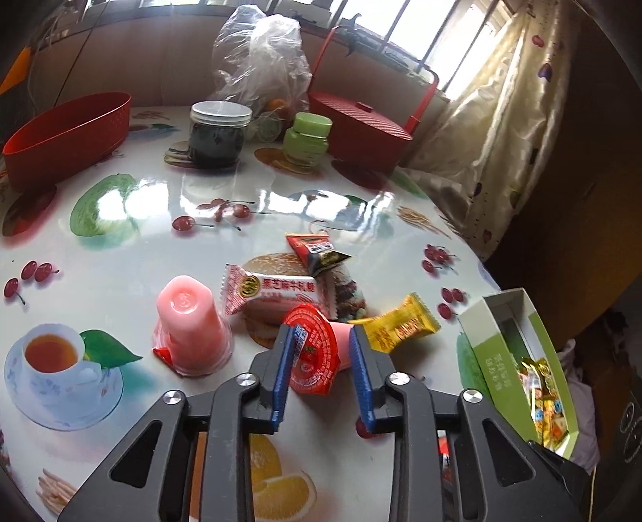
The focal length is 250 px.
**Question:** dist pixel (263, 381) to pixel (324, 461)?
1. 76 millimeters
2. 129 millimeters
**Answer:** 1. 76 millimeters

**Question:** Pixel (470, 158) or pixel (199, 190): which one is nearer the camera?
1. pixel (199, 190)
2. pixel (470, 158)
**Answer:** 1. pixel (199, 190)

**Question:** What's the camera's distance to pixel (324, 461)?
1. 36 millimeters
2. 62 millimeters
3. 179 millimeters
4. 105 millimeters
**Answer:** 4. 105 millimeters

